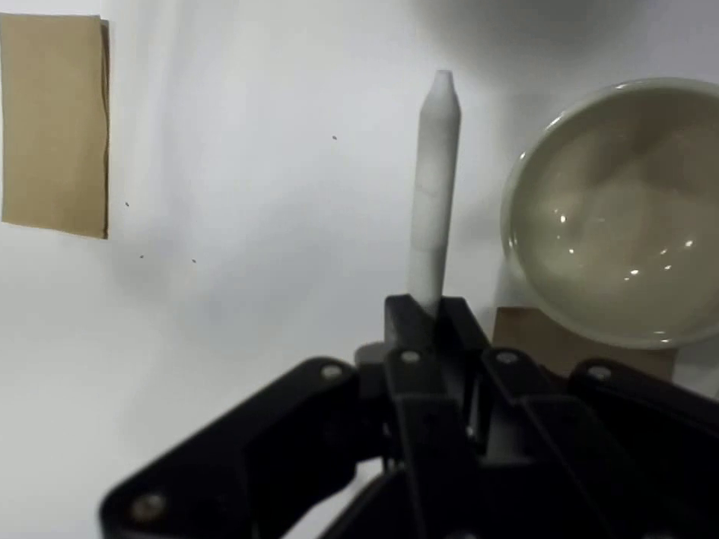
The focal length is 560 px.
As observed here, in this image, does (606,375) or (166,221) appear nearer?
(606,375)

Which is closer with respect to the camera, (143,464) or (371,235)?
(371,235)

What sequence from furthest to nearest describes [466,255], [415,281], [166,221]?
[166,221], [466,255], [415,281]

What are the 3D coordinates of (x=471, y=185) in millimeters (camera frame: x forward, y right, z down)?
(352, 69, -52)

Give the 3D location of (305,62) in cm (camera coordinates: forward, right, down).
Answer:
(36.2, -3.5, -13.4)

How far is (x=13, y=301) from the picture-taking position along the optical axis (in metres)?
0.457

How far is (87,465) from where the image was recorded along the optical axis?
0.474 metres

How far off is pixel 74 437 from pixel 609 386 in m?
0.479

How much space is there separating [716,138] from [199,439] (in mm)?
294

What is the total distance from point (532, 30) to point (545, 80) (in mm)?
29

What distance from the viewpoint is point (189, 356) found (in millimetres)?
426

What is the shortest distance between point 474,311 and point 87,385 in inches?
12.78

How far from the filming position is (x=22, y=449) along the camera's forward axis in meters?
0.490

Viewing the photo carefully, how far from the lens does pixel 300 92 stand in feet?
1.202

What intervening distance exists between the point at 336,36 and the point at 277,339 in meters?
0.210

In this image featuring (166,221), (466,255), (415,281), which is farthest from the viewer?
(166,221)

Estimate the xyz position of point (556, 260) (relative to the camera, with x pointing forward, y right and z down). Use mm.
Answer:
(333, 114, -5)

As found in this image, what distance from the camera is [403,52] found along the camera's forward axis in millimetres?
347

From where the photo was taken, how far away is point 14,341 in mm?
465

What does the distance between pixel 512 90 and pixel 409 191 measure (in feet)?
0.277

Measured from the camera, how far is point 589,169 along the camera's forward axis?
1.057ft

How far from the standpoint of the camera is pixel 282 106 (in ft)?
1.217

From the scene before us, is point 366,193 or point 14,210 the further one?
point 14,210
